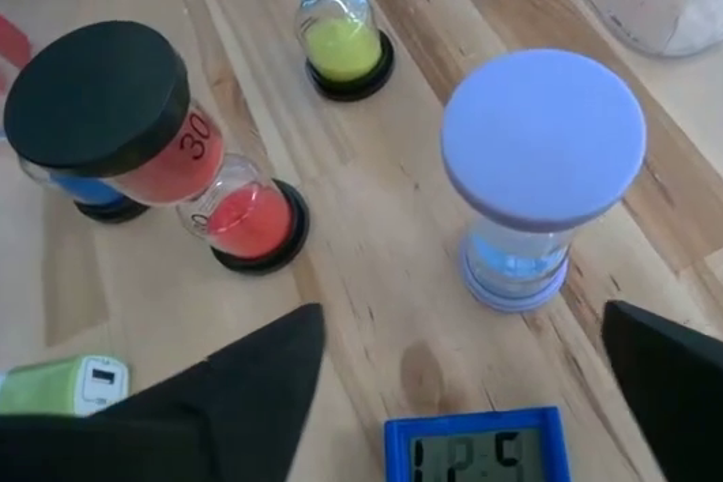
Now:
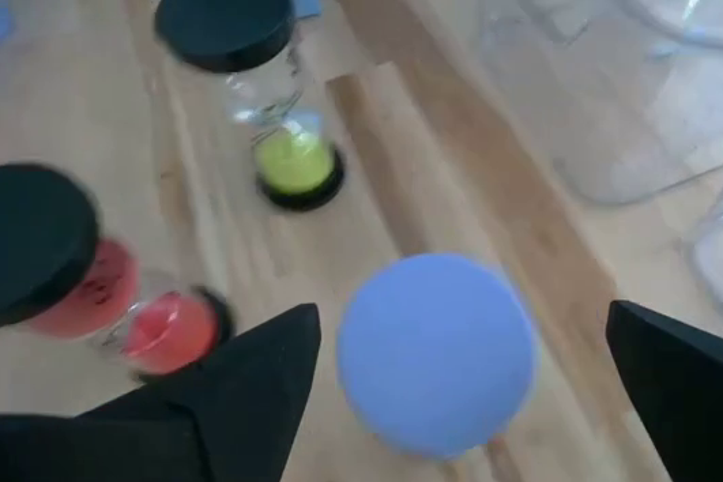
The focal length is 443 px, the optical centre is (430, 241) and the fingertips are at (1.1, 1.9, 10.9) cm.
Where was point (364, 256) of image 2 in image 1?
[425, 138]
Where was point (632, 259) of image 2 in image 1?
[704, 109]
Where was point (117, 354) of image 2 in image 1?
[204, 231]
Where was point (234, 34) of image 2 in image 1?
out of view
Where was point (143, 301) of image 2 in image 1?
[225, 181]
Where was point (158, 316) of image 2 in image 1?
[240, 196]
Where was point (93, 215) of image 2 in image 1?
[183, 70]
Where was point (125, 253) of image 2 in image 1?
[209, 125]
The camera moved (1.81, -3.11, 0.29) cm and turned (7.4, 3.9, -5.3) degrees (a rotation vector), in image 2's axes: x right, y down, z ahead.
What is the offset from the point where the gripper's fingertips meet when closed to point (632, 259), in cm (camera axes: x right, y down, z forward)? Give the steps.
Same point in image 1: (704, 109)
Lens distortion: small
Without the rotation = (704, 109) rotated by (-7.4, -3.9, 5.3) degrees = (665, 196)
Shift in y = 196 − 259 = -63 px
Pixels from centre = 196 − 241 = -45 px
Depth = (focal length × move down − pixels from centre × move ahead) / shift = (443 × (-3.11) − (-45) × 0.29) / (-63) = (-1377.73 − (-13.05)) / (-63) = -1364.68 / (-63) = 21.7 cm
Right of the camera = (x − centre x) × depth / focal length = (632 − 430) × 21.7 / 443 = 9.9 cm
Down from the camera = (y − centre y) × depth / focal length = (259 − 241) × 21.7 / 443 = 0.9 cm
Offset = (right, down, depth) − fingertips = (9.9, 0.9, 21.7) − (1.1, 1.9, 10.9) = (8.8, -1.0, 10.8) cm
Between the fingers? no
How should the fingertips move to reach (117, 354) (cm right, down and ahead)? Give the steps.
Same point in image 1: (204, 231)
Lens distortion: small
Without the rotation = (204, 231) rotated by (-7.4, -3.9, 5.3) degrees = (163, 266)
Shift in y = 266 − 354 = -88 px
Pixels from centre = 266 − 241 = 25 px
Depth = (focal length × move down − pixels from centre × move ahead) / shift = (443 × (-3.11) − 25 × 0.29) / (-88) = (-1377.73 − 7.25) / (-88) = -1384.98 / (-88) = 15.7 cm
Right of the camera ≈ -11.3 cm
Down from the camera ≈ 4.1 cm
Offset = (right, down, depth) − fingertips = (-11.3, 4.1, 15.7) − (1.1, 1.9, 10.9) = (-12.4, 2.2, 4.8) cm
Between the fingers? no
